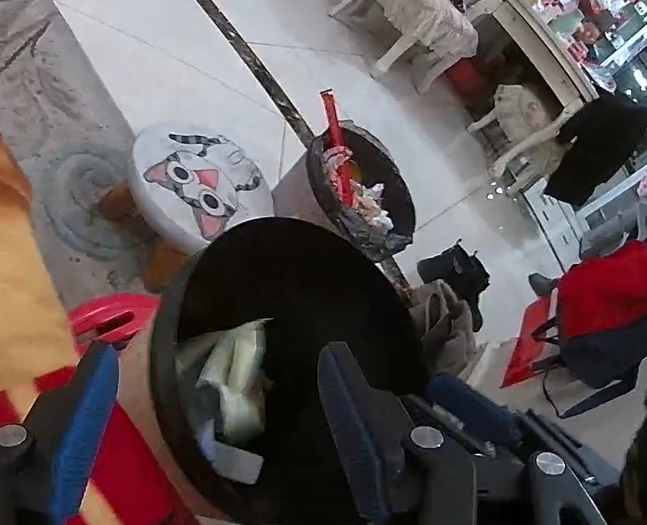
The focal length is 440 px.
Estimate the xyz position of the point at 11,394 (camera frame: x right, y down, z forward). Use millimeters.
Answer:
(-110, 50, 126)

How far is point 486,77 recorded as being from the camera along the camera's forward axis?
2.833 metres

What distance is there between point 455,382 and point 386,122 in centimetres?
168.5

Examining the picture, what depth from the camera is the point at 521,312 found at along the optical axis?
1908mm

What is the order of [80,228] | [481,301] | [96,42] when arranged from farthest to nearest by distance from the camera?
[481,301] → [96,42] → [80,228]

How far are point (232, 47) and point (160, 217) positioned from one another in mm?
926

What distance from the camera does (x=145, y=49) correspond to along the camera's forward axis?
101.0cm

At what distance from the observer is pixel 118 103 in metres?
0.863

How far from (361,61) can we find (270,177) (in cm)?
116.9

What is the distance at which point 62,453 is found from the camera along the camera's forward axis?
6.6 centimetres

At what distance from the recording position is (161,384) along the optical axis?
7.61 inches

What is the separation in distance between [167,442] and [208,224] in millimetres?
501

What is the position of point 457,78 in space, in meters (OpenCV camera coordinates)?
(0.975, -1.225, 2.767)

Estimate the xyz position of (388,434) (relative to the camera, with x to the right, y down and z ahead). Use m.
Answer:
(0.014, 0.034, 0.085)

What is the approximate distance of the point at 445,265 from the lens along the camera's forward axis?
131.7cm

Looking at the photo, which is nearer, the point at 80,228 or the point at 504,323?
the point at 80,228

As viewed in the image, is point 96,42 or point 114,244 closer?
point 114,244

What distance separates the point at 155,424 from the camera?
0.637ft

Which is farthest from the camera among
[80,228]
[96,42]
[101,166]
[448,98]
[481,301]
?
[448,98]

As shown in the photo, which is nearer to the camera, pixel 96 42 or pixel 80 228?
pixel 80 228

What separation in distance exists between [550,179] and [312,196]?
214.3 cm

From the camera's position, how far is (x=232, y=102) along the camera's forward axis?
1.141m

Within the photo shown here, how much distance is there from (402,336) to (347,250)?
80 mm
